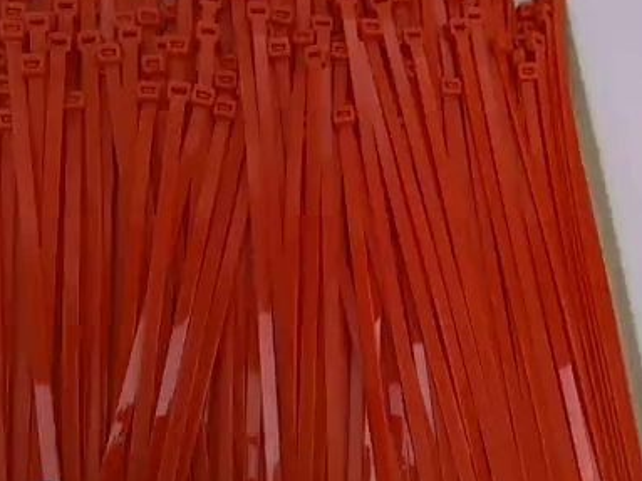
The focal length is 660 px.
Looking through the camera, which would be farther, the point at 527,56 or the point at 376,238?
the point at 527,56

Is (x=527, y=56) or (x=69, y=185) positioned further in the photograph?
(x=527, y=56)

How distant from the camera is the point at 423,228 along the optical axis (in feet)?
0.88

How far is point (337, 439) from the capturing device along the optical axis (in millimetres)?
243

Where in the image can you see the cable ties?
(305,307)

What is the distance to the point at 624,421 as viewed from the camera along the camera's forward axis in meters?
0.26

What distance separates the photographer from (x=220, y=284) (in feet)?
0.85

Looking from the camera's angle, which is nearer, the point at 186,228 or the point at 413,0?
the point at 186,228

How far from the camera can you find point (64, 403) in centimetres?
24.2

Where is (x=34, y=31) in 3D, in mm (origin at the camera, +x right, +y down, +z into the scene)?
(-116, -85, 282)

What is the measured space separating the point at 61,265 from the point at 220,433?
8.9cm

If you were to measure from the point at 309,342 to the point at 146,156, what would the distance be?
9.8 cm

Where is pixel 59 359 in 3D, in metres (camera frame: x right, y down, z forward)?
(-0.096, 0.044, 0.250)

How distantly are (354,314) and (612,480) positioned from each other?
0.12 m

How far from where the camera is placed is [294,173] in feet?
0.89

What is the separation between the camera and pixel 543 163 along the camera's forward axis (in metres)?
0.29

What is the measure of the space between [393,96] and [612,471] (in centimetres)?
18.2

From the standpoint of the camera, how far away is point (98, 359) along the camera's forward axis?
0.813 feet
